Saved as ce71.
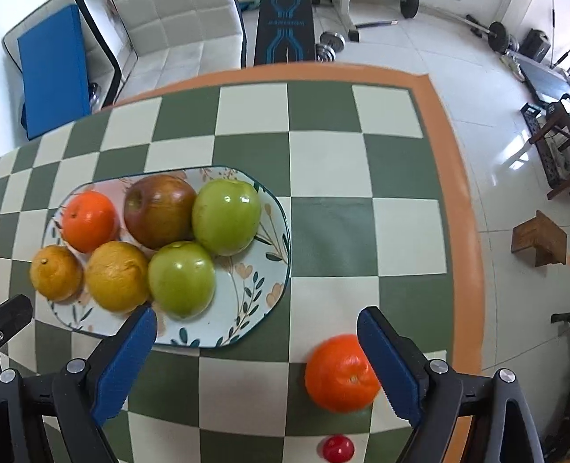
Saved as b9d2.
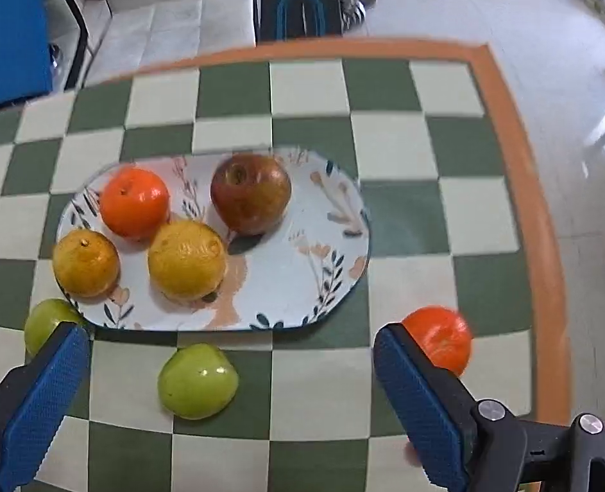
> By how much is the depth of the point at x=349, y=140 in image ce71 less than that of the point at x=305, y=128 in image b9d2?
10.7 centimetres
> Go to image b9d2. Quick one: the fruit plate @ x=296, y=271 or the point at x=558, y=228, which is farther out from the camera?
the point at x=558, y=228
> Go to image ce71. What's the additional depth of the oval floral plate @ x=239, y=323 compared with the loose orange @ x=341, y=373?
3.3 centimetres
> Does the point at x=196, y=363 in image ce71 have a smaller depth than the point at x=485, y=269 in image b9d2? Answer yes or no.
yes
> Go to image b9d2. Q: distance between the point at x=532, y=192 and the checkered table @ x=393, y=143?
15.6 centimetres
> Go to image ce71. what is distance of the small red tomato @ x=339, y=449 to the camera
17.3 centimetres
